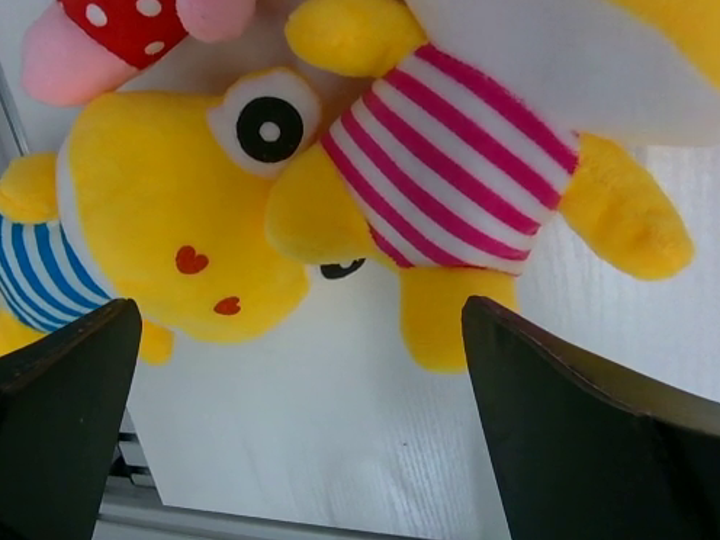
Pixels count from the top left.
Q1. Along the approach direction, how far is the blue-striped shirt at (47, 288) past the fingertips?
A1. Still 64 mm.

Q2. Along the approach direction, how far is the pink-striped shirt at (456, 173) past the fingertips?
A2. Still 43 mm.

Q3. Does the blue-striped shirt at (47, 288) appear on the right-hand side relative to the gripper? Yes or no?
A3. no

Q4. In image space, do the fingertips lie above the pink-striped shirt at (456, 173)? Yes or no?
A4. No.

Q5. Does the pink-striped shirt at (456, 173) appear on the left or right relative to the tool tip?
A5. From what I can see, right.

